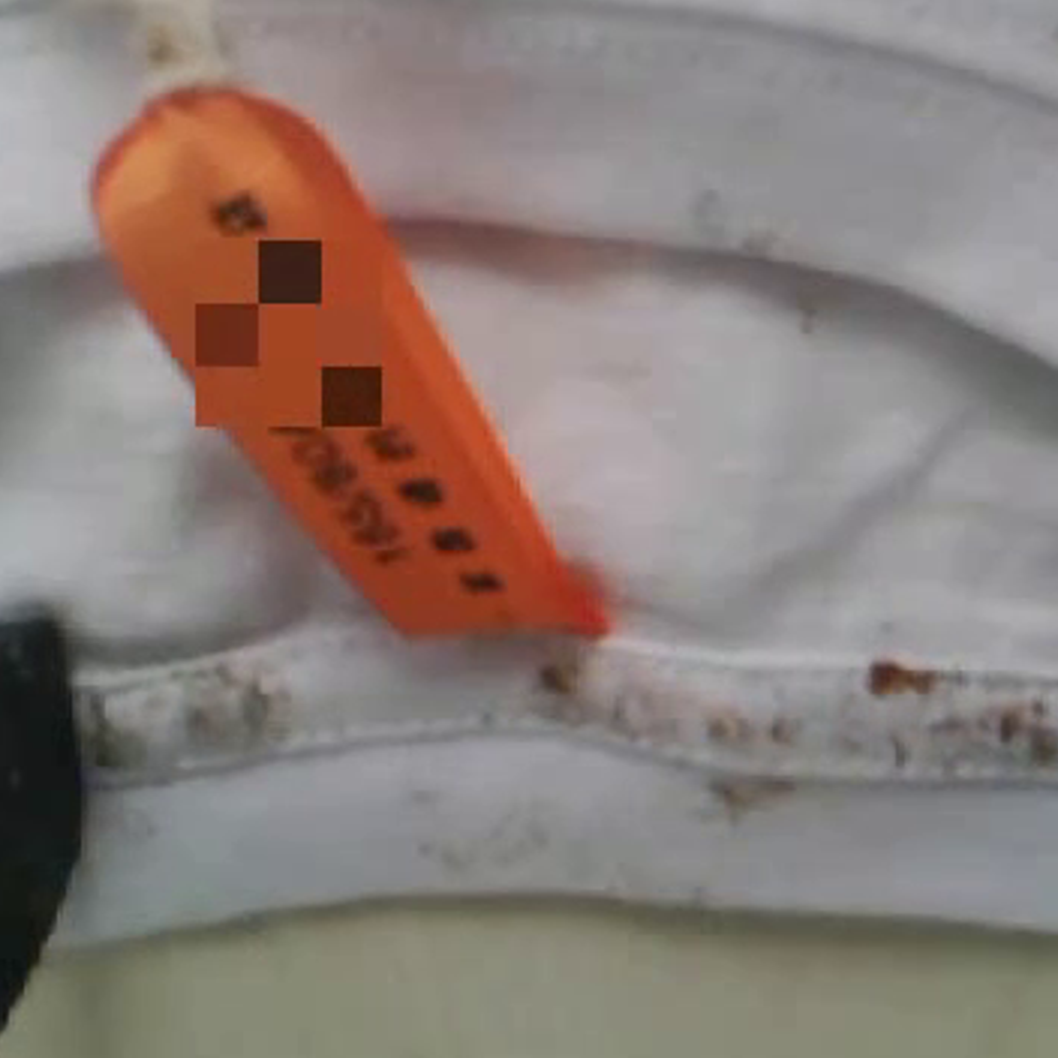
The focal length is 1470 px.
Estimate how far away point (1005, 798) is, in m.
0.130
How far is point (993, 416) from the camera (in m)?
0.119
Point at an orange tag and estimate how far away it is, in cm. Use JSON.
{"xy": [253, 256], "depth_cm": 10.0}
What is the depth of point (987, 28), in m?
0.108
